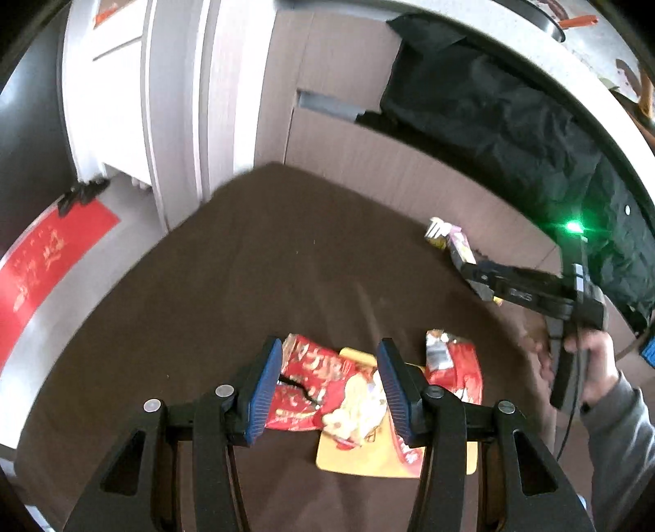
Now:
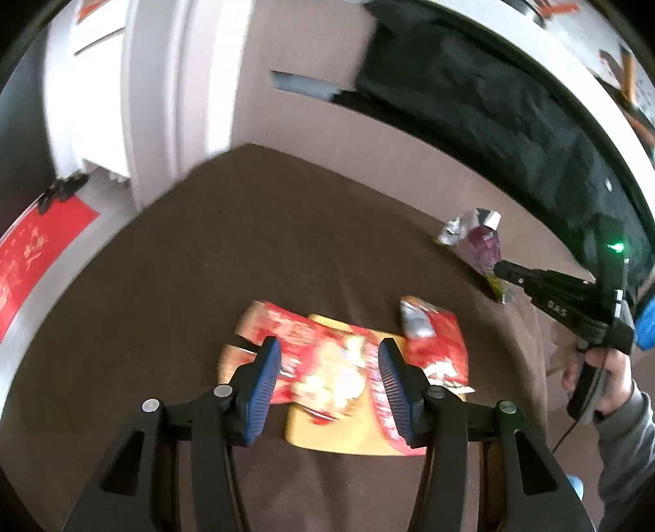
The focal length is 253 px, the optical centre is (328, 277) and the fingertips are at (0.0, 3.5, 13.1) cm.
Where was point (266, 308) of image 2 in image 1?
[295, 342]
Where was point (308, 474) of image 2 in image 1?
[330, 493]
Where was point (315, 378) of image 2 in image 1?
[341, 409]
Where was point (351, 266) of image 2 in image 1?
[377, 297]
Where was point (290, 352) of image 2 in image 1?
[319, 385]
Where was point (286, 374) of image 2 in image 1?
[315, 406]
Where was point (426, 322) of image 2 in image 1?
[446, 354]
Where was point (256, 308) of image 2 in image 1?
[287, 341]
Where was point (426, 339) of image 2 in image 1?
[445, 370]
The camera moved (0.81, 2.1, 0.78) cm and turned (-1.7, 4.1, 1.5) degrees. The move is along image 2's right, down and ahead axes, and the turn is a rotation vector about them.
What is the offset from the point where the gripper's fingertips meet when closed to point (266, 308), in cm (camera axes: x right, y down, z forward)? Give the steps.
Same point in image 1: (295, 342)
Lens distortion: small
With the camera's turn undone = (295, 342) rotated by (1.7, -4.1, -1.5) degrees = (278, 336)
Disparity in y = 336 - 308 = 28 px
Pixels from centre = 336 - 277 = 59 px
Depth = (focal length · move down - pixels from centre · move ahead) / disparity = (253 · 2.1 - 59 · 0.78) / 28 = (531.3 - 46.02) / 28 = 485.28 / 28 = 17.3 cm
Right of the camera = (x - centre x) · depth / focal length = (266 - 328) · 17.3 / 253 = -4.2 cm
Down from the camera = (y - centre y) · depth / focal length = (308 - 277) · 17.3 / 253 = 2.1 cm
Offset = (right, down, depth) - fingertips = (-4.2, 2.1, 17.3) - (0.0, 3.5, 13.1) = (-4.2, -1.4, 4.2) cm
Would the fingertips close on that exact spot? no
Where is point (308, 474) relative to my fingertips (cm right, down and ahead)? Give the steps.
Same point in image 1: (330, 493)
Lens distortion: too large to triangulate
Estimated depth ≈ 12.2 cm
Right of the camera ≈ -1.2 cm
Down from the camera ≈ 12.3 cm
Offset = (right, down, depth) - fingertips = (-1.2, 12.3, 12.2) - (0.0, 3.5, 13.1) = (-1.2, 8.8, -0.9) cm
Would the fingertips close on that exact spot? no
